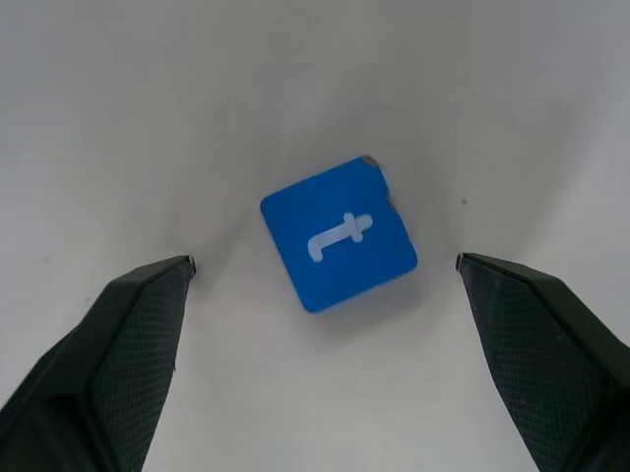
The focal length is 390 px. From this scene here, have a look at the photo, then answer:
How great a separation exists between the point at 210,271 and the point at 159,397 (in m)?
0.043

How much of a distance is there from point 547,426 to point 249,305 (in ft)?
0.252

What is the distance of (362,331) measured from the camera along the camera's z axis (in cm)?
11.4

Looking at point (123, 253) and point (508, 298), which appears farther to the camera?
point (123, 253)

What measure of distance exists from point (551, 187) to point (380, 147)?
0.056m

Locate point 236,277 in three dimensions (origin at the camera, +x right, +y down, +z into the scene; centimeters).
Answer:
(-2.2, 1.2, 11.5)

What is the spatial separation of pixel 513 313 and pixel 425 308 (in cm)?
3.8

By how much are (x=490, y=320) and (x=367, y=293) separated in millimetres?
37

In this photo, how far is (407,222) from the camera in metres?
0.117

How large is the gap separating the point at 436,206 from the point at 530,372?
0.057 m

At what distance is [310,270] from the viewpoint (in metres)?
0.105

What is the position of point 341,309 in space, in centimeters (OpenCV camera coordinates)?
(0.9, 2.2, 11.5)

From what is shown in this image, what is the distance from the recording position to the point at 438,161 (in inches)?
4.64

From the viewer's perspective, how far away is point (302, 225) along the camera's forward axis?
106 mm

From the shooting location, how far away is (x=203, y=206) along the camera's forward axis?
11.5cm

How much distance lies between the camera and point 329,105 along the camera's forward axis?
0.381ft

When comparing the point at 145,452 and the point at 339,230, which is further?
the point at 339,230

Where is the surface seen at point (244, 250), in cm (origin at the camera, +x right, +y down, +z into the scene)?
(-1.9, 0.4, 11.6)

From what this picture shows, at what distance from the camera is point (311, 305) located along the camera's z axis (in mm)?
105

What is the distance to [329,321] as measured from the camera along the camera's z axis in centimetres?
11.4

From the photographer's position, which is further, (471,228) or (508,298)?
(471,228)
